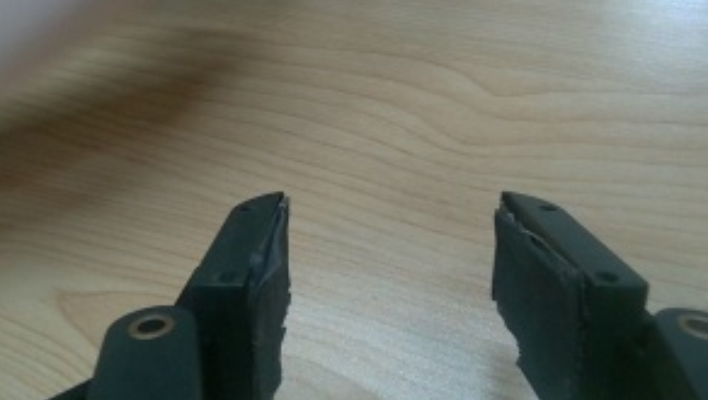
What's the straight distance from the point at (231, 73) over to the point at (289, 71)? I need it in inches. 1 in
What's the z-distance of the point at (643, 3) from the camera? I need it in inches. 8 in
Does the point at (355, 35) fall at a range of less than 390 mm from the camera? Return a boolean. true
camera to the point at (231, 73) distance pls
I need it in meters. 0.22 m
